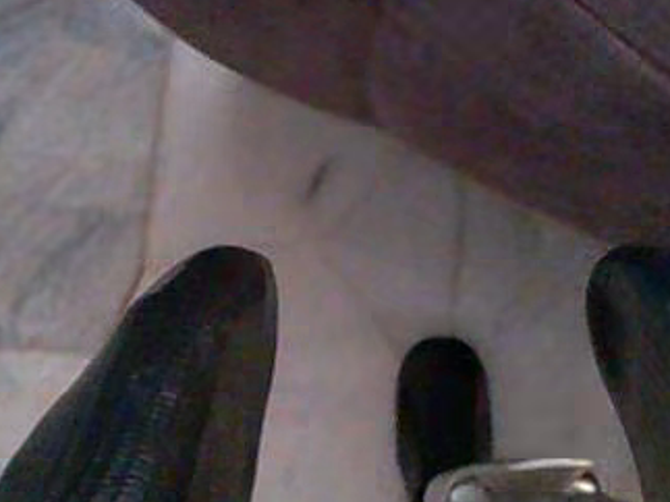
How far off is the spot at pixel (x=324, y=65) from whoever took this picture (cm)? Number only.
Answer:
31.1
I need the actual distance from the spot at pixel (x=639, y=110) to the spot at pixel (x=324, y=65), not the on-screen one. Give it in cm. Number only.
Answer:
12.3
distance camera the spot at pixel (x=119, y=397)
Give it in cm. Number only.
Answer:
6.8
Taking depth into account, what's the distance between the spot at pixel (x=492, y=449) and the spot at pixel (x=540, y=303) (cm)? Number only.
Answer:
11.7
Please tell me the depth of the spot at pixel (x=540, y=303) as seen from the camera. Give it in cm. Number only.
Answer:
64.9
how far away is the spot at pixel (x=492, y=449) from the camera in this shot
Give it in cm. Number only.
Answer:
64.2
